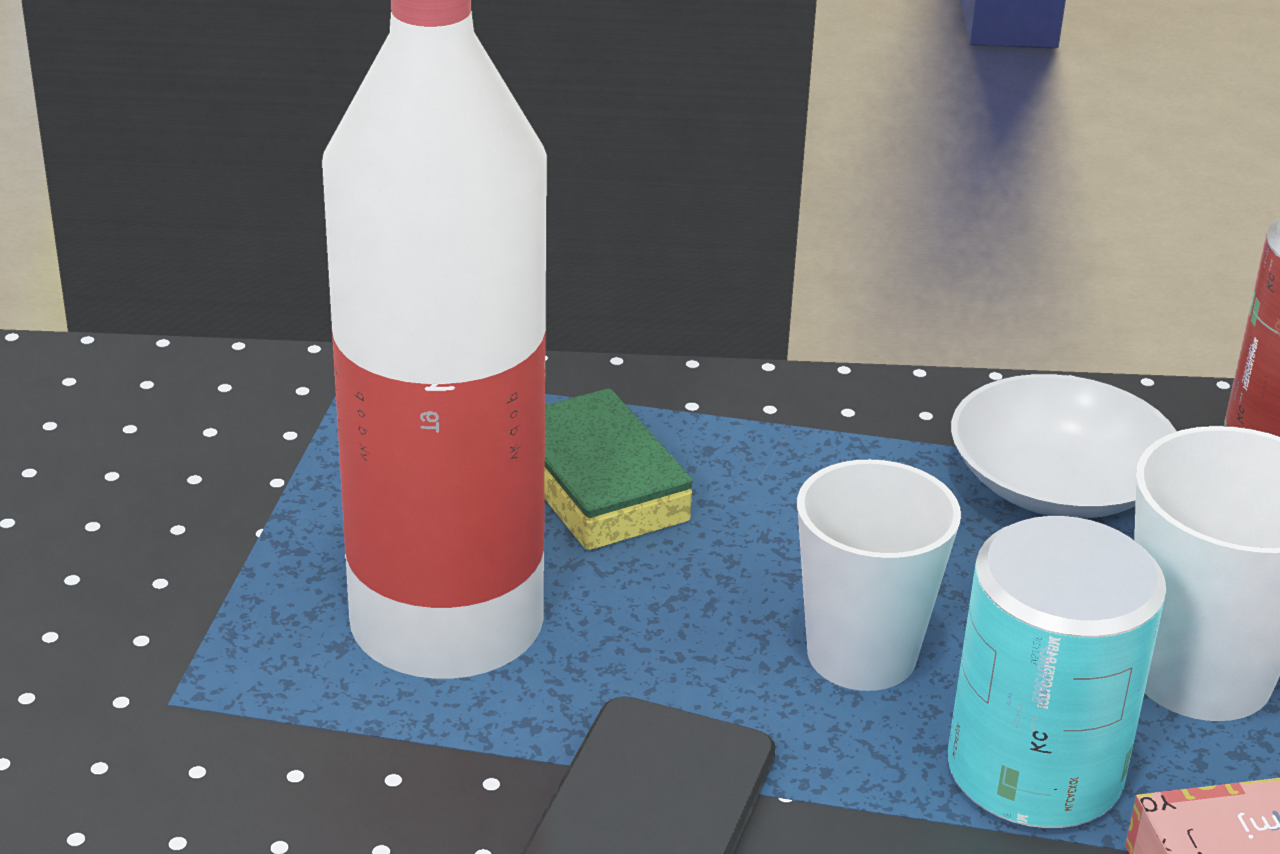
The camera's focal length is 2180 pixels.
**Does the cup at (866,589) measure less than 1 inch from side to side? Yes or no?**
No.

**camera to the cup at (866,589) distance pls
I need it in inches.**
36.1

**Is the can at (1054,670) more than 6 inches wide, edge to edge? Yes or no?**
No.

**Give me a length estimate for the cup at (866,589). I need it in inches.**
3.9

